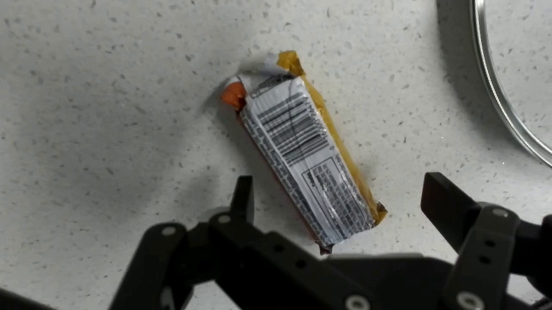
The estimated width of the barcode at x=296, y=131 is 25 millimeters.
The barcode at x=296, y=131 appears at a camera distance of 159 millimeters.
